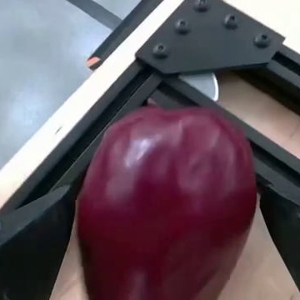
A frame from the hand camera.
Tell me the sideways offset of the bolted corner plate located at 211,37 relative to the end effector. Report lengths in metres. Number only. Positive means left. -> -0.027
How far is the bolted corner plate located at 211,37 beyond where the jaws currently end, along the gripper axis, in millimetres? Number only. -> 83
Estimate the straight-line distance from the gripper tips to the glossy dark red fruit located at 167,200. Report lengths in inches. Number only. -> 0.8
